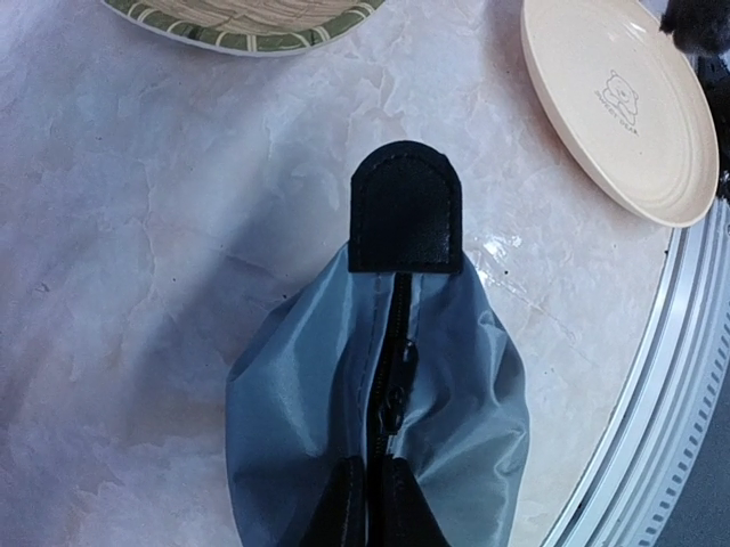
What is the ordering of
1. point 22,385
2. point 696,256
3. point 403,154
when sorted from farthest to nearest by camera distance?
point 696,256 → point 22,385 → point 403,154

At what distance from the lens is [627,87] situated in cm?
23.1

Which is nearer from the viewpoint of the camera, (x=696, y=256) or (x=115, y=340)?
(x=115, y=340)

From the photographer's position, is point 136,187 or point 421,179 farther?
point 136,187

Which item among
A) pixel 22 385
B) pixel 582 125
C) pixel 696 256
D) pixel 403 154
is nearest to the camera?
pixel 403 154

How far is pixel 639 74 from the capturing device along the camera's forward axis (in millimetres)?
237

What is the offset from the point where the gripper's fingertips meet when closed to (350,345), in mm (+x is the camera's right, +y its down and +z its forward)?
(-5, -32, 12)

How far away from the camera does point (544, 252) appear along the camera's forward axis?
202 millimetres

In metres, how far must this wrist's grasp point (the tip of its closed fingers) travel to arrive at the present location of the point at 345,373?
0.027

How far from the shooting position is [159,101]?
16.2 cm

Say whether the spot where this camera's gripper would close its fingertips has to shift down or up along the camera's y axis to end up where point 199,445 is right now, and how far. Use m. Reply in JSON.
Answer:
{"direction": "down", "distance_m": 0.024}

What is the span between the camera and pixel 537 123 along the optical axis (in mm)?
210

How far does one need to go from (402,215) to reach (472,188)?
0.102 m

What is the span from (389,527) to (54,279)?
17.3 cm

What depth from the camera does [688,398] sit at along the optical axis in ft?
0.731

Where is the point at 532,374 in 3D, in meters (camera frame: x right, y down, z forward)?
(0.087, 0.052, 0.194)

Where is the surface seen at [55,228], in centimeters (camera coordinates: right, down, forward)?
(-14.3, -2.1, 14.7)

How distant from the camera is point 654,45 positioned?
237mm

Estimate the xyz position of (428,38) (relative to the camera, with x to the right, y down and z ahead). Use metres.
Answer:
(0.035, -0.133, 0.198)

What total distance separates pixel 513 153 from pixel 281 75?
0.420 feet

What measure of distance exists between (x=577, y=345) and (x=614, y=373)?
1.51 inches

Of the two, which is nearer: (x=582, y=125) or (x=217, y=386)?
(x=217, y=386)

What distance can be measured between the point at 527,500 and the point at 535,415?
0.052m

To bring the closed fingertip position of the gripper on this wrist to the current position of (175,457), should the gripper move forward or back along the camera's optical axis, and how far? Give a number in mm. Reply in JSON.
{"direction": "forward", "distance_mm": 57}

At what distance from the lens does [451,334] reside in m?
0.106

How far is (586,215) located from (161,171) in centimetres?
22.8

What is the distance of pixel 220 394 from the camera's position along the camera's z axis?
0.159m
